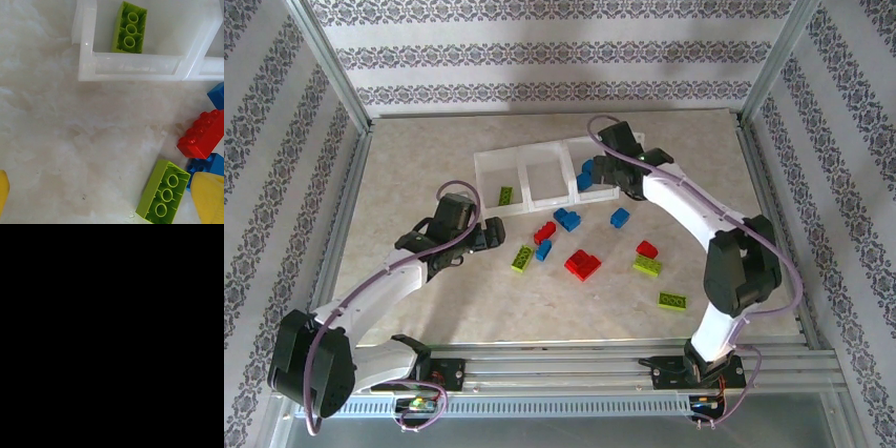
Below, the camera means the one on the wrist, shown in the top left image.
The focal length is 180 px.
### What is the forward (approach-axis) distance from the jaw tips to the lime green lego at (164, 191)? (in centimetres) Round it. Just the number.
7

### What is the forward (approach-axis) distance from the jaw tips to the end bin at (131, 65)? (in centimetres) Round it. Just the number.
11

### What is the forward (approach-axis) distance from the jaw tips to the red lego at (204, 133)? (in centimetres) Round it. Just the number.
11

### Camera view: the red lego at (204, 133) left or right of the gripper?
right

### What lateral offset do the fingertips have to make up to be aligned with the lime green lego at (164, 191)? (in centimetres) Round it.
7 to the right

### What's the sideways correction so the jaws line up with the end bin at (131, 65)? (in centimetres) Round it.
3 to the right

